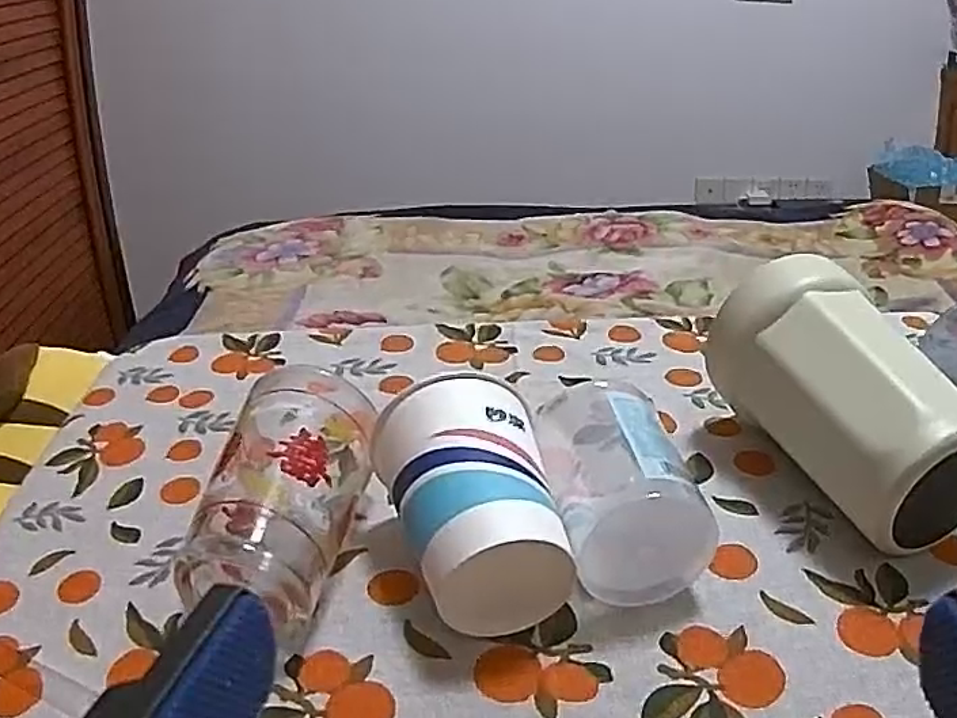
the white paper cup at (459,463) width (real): 2.2 in
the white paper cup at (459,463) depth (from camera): 11.5 in
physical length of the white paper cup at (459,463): 4.0 in
